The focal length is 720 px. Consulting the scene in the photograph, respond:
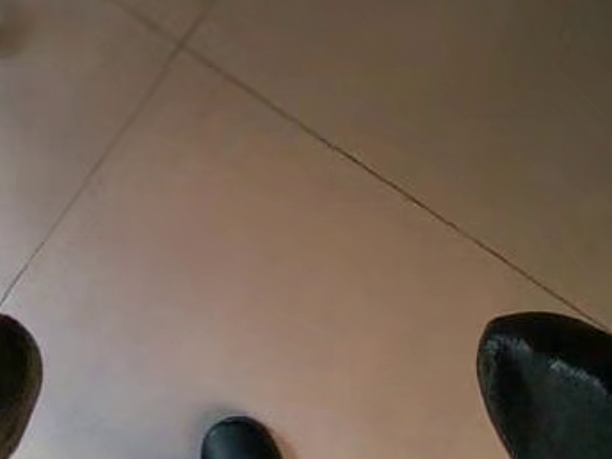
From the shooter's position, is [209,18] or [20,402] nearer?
[20,402]

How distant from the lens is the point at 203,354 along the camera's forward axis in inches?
21.75

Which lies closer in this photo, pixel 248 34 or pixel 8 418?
pixel 8 418

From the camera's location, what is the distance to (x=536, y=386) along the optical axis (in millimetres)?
87

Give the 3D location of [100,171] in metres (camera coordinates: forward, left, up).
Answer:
(0.576, 0.170, 0.047)

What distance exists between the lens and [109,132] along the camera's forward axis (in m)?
0.58

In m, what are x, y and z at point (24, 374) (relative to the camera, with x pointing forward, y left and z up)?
(0.094, 0.039, -0.020)

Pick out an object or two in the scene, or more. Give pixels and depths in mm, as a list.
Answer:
- pale tiled floor (328, 196): 566 mm

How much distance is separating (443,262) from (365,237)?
6.1 cm

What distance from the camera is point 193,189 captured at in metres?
0.57

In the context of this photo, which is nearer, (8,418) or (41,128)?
(8,418)

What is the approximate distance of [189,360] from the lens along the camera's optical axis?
0.55m

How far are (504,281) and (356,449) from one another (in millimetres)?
167

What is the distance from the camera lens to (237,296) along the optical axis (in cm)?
55.8

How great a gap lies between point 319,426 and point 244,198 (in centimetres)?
18.7

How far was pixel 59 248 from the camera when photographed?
56.8 cm

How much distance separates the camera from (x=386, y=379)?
54.4 cm

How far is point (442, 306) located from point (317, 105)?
185mm
